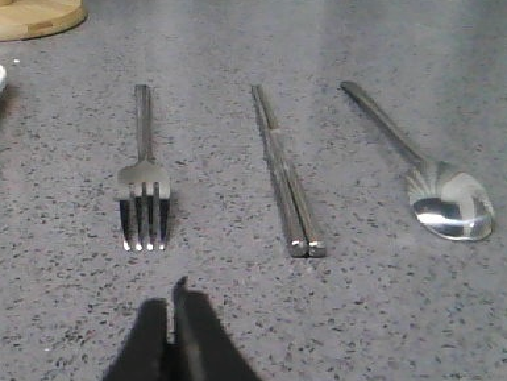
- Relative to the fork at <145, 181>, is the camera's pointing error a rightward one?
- Yes.
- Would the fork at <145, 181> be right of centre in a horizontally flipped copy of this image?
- Yes.
